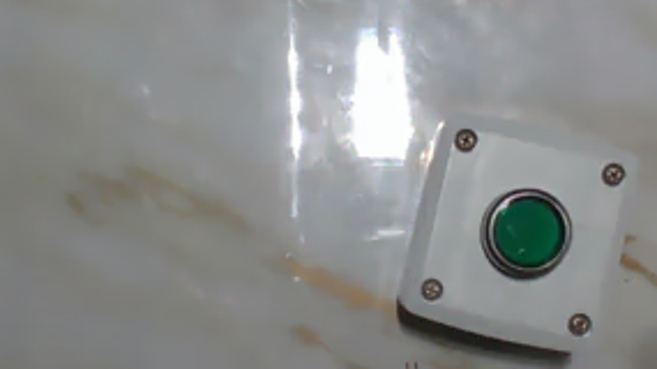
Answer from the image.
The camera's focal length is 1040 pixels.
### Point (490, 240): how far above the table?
81 mm.

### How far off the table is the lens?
429 mm.

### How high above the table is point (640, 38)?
0 mm.

